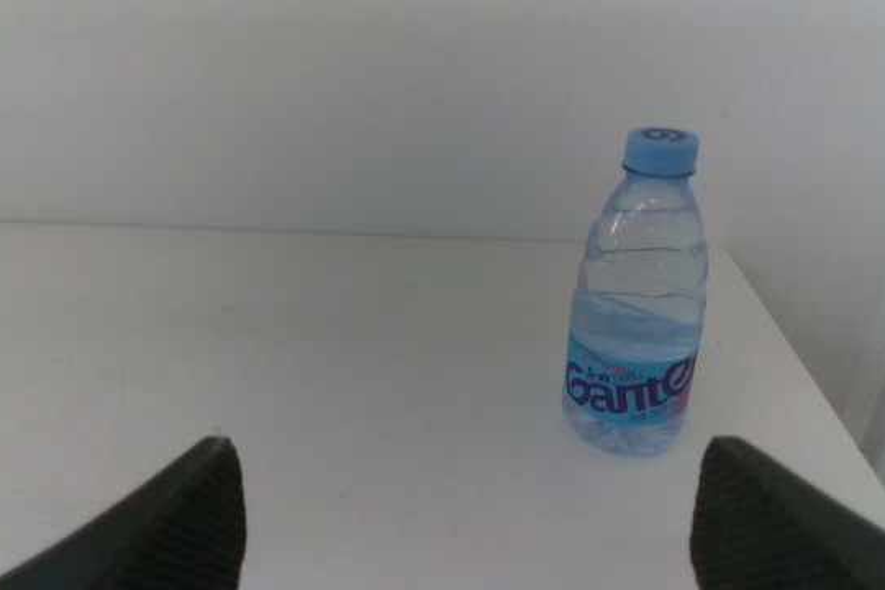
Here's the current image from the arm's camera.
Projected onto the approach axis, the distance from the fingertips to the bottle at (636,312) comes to 23 cm.
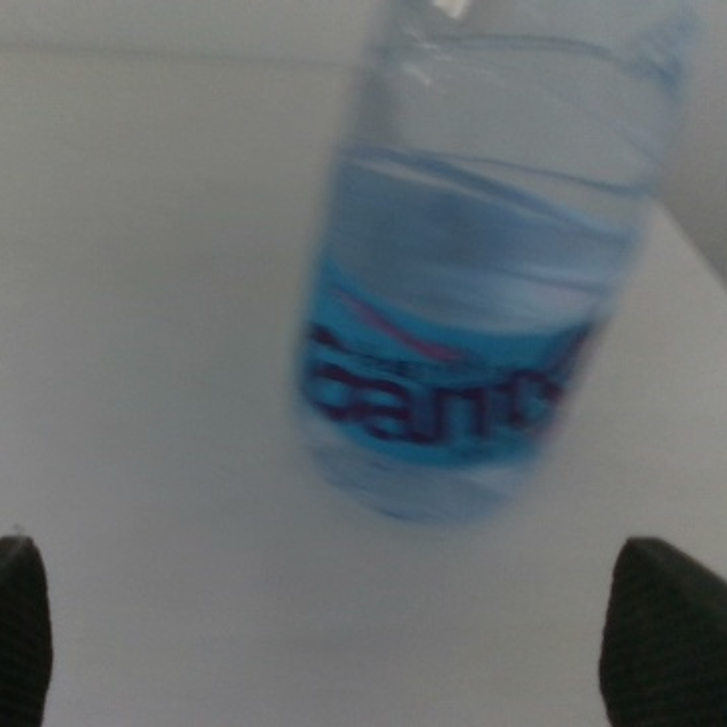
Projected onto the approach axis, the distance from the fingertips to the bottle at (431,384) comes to 7 cm.
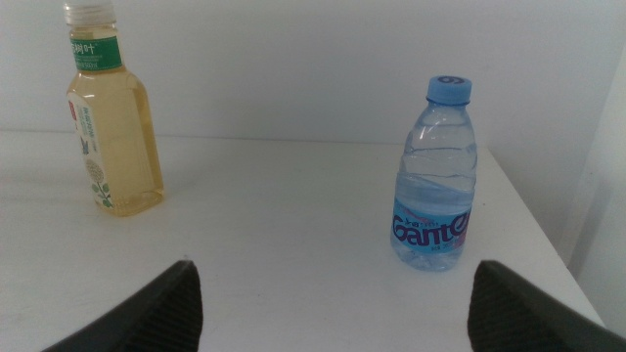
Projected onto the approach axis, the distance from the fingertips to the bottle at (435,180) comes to 23 cm.
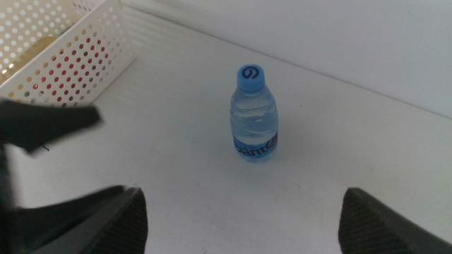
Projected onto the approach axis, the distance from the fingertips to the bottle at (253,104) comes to 25 cm.
